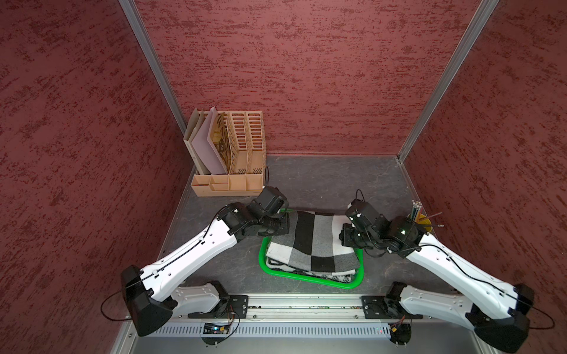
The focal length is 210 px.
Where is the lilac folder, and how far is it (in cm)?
(209, 158), 97.0 cm
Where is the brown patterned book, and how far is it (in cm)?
(220, 135), 102.6 cm
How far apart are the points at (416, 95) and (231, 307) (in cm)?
116.7
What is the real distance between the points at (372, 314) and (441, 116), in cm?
86.9
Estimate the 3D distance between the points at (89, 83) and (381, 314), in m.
1.153
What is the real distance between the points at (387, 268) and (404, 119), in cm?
72.1
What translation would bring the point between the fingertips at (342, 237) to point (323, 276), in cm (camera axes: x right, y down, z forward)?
-6.1, 14.6, 2.1
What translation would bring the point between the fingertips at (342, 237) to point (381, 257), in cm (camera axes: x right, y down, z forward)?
7.1, 1.2, -14.8
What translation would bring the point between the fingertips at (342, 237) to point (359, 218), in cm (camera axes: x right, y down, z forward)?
-0.3, -10.2, -19.0
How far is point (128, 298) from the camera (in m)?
0.433
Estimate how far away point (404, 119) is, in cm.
108.7
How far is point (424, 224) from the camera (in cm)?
87.2
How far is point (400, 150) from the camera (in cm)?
123.8
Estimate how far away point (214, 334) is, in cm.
73.2
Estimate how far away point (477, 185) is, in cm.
77.4
